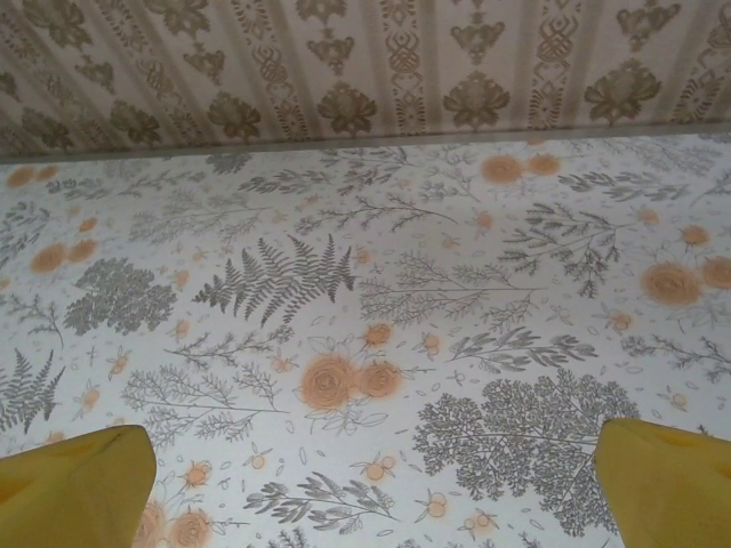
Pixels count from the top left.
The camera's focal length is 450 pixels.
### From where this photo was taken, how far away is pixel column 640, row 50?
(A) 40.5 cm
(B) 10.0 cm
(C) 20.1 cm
A

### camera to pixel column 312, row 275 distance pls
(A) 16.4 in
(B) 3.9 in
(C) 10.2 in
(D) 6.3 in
A

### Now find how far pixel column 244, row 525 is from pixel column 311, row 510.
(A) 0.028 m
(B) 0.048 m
B

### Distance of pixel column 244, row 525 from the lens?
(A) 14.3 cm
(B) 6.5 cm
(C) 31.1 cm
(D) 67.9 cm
C

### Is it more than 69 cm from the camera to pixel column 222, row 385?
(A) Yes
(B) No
B

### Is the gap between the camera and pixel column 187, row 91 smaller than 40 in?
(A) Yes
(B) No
A

